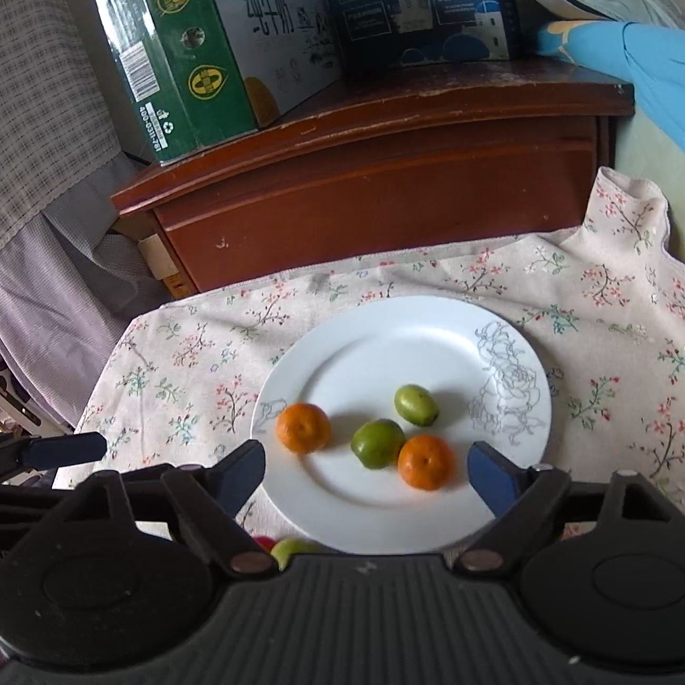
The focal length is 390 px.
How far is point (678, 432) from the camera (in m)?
0.20
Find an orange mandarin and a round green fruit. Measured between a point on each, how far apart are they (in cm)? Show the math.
Orange mandarin: pixel (302, 427), depth ≈ 24.1 cm
Round green fruit: pixel (378, 442), depth ≈ 22.4 cm
Offset in the image plane ≈ 4.7 cm
Depth offset = 24.1 - 22.4 = 1.7 cm
Straight-line distance = √(offset in the image plane² + depth offset²) = √(4.7² + 1.7²) = 5.0 cm
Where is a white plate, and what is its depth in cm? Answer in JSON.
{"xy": [349, 521], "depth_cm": 21.3}
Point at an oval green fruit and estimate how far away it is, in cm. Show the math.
Position in the image: (416, 404)
Edges: (395, 390), (436, 419)
Apparent size = √((436 - 395)² + (419 - 390)²) = 50 px
Real size ≈ 3.1 cm
Depth = focal length × real size / apparent size = 390 × 3.1 / 50 = 24.2 cm
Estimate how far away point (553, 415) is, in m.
0.23
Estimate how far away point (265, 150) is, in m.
0.28
